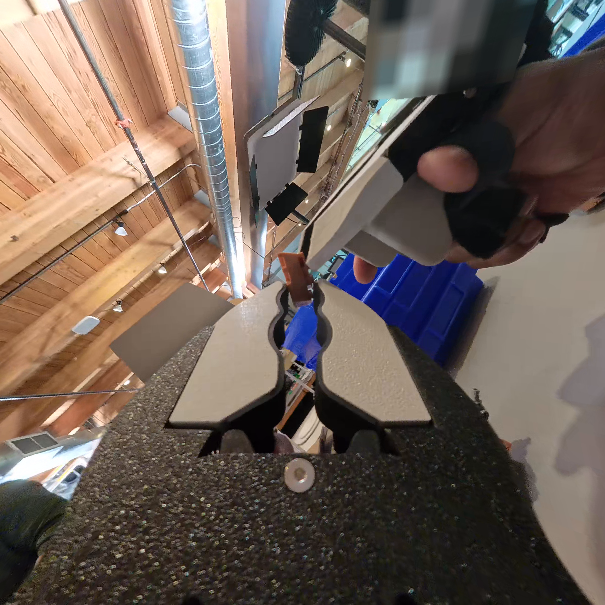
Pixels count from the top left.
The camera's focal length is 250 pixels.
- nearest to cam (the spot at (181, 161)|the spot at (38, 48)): spot at (38, 48)
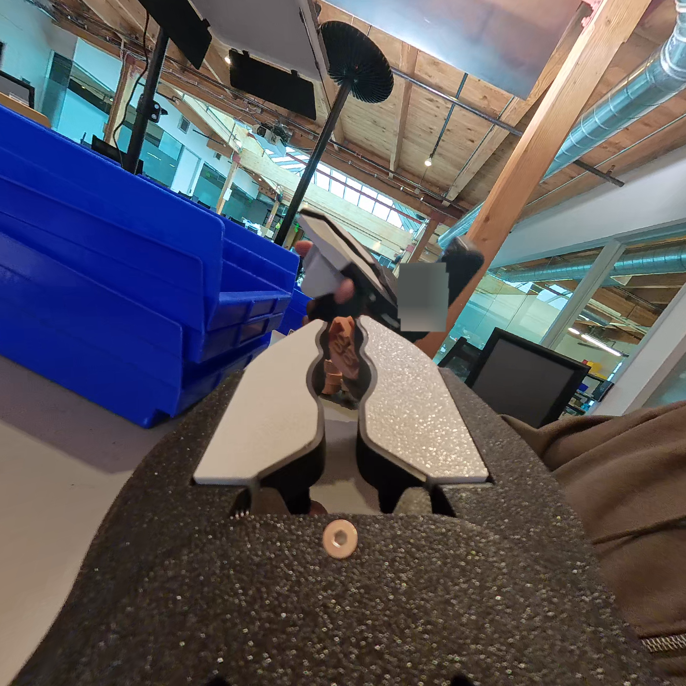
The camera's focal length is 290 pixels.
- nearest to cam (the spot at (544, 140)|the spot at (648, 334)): spot at (544, 140)
